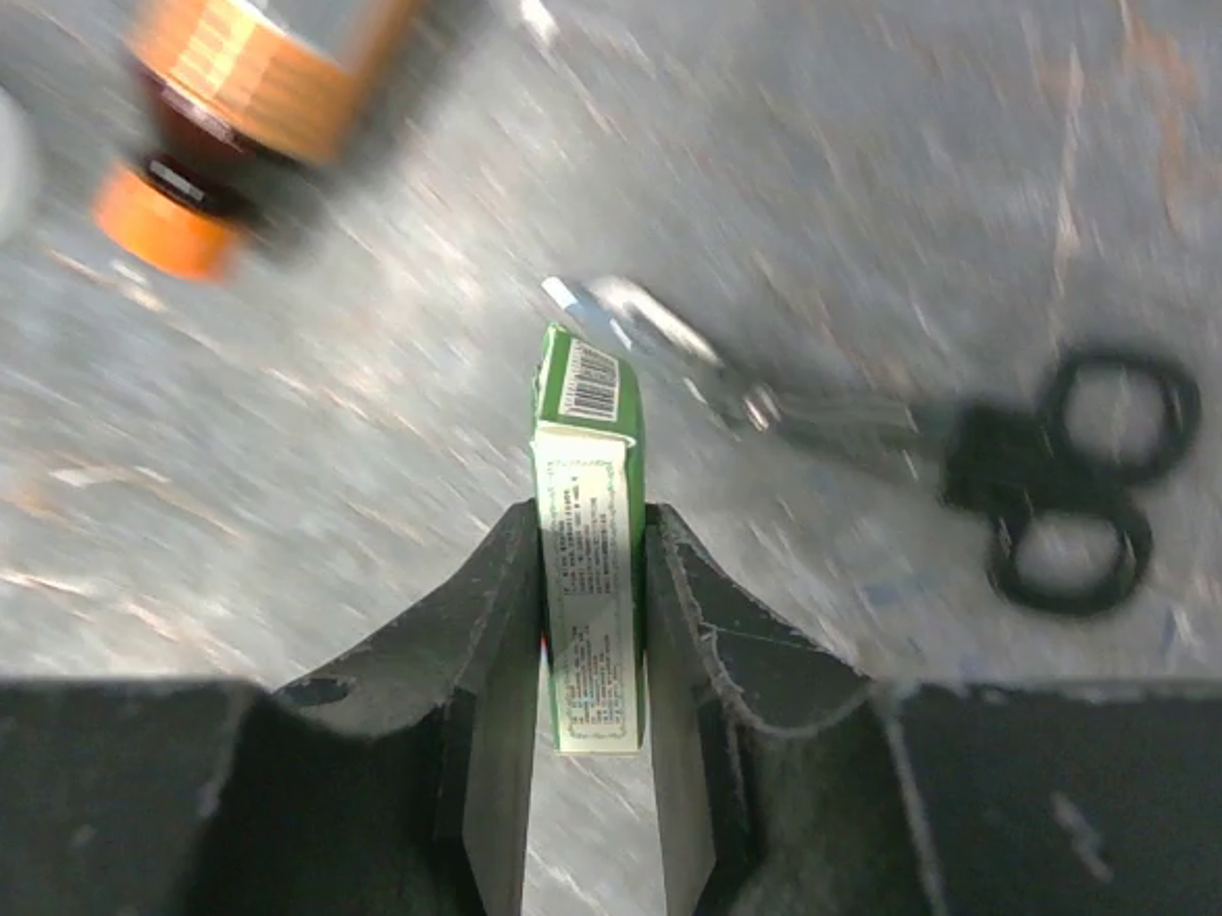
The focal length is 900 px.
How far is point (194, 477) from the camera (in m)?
0.249
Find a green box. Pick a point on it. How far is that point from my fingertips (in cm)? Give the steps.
Where the fingertips would meet: at (591, 520), depth: about 15.0 cm
Green box: at (581, 440), depth: about 12.6 cm
Ahead = object depth - fingertip depth = 12.6 - 15.0 = -2.4 cm
Right of the fingertips: about -0.1 cm
Down from the fingertips: about -1.4 cm
Distance = sqrt(ahead^2 + right^2 + down^2) = sqrt((-2.4)^2 + (-0.1)^2 + (-1.4)^2) = 2.8 cm
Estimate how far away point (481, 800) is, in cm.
6.9
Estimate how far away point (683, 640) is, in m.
0.090
